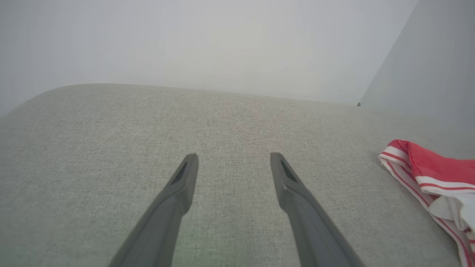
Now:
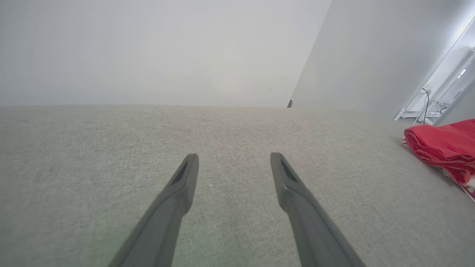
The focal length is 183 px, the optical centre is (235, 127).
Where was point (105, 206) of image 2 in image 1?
[248, 142]
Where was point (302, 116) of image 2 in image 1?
[373, 112]
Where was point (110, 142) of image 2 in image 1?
[237, 111]
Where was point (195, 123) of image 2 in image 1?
[286, 106]
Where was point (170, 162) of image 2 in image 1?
[277, 127]
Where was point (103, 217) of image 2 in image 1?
[248, 147]
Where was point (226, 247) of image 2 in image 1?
[320, 174]
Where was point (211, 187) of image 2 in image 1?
[306, 144]
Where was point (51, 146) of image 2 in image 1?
[205, 110]
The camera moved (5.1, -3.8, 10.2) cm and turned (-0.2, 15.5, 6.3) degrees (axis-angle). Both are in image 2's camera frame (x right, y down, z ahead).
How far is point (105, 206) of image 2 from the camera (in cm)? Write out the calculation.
Match in image 1: (248, 142)
Lens distortion: small
Without the rotation = (248, 142) rotated by (0.2, -15.5, -6.3) degrees = (200, 143)
Shift in x = 200 − 105 = 95 px
Pixels from centre = 200 − 235 = -35 px
Depth = (focal length × move right − pixels from centre × move ahead) / shift = (183 × 5.1 − (-35) × 10.2) / 95 = (933.3 − (-357)) / 95 = 1290.3 / 95 = 13.6 cm
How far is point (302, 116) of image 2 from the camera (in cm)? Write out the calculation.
Match in image 1: (373, 112)
Lens distortion: small
Without the rotation = (373, 112) rotated by (0.2, -15.5, -6.3) degrees = (305, 103)
Shift in y = 103 − 116 = -13 px
Pixels from centre = 103 − 127 = -24 px
Depth = (focal length × move down − pixels from centre × move ahead) / shift = (183 × (-3.8) − (-24) × 10.2) / (-13) = (-695.4 − (-244.8)) / (-13) = -450.6 / (-13) = 34.7 cm
